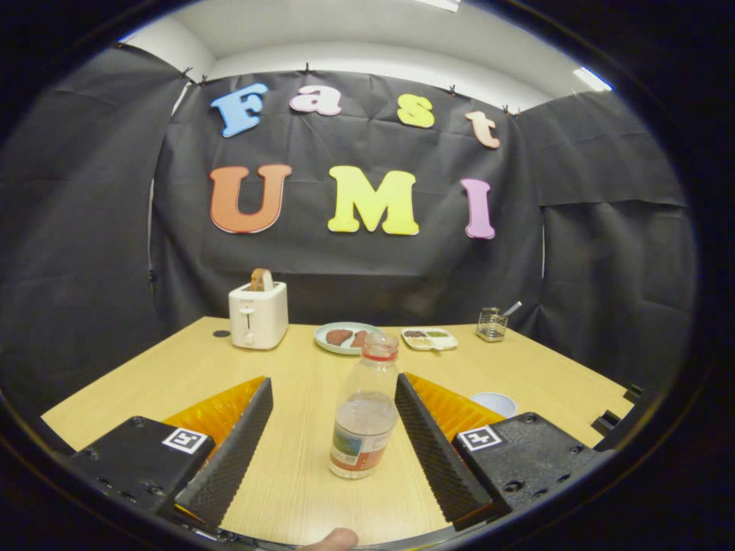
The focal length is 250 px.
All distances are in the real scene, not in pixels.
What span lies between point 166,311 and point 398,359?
0.857m

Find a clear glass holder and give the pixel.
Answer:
(491, 324)

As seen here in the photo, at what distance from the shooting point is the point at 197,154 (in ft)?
2.268

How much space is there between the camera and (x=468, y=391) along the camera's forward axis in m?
0.399

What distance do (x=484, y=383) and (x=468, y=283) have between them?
2.032 ft

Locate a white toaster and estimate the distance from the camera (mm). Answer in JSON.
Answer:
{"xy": [258, 314], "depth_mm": 536}

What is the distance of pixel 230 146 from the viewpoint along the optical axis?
0.734 meters

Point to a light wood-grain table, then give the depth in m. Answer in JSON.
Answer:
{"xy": [308, 383], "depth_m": 0.421}

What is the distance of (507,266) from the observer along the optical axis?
1030 mm

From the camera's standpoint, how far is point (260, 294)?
553mm

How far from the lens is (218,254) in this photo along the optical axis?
75.6cm

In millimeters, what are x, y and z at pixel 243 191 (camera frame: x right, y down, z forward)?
(-424, -348, 764)

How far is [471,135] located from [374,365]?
1257 millimetres

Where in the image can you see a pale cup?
[496, 402]

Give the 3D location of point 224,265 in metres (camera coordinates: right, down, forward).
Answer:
(-0.486, -0.045, 0.762)

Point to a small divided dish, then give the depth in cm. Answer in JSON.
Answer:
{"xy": [429, 338], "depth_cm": 69.5}

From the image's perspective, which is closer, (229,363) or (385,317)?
(229,363)

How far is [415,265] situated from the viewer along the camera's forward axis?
91.6 centimetres

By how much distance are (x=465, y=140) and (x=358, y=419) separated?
4.101 ft

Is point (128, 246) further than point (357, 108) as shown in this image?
No

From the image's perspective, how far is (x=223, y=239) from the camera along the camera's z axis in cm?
75.7

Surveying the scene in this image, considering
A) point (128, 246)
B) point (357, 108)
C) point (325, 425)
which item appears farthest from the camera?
point (357, 108)

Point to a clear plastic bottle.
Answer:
[364, 409]
